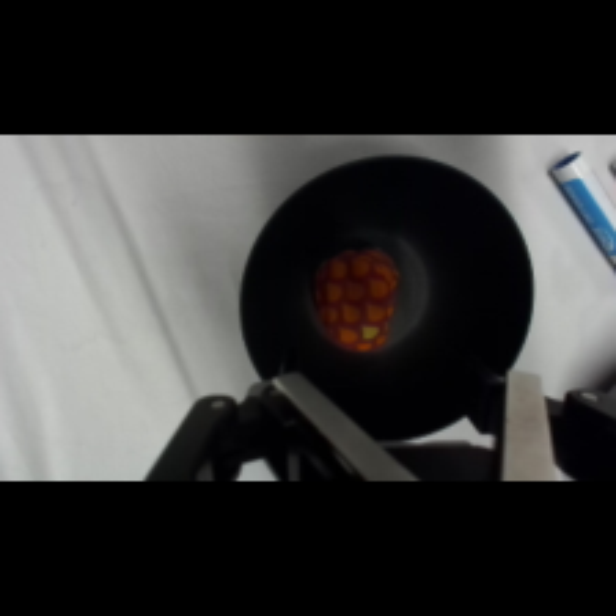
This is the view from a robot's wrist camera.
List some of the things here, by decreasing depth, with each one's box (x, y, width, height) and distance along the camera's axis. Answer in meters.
- black bowl: [242, 157, 292, 283]; 0.238 m
- blue and white marker: [553, 154, 63, 113]; 0.227 m

